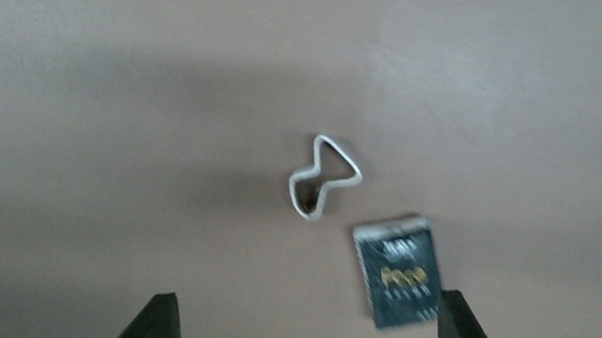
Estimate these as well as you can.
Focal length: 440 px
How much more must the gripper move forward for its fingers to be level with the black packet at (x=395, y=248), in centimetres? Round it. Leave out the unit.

13

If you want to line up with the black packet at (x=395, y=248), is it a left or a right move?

right

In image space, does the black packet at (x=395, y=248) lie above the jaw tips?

yes

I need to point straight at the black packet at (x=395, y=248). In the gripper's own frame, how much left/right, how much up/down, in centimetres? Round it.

right: 5; down: 3

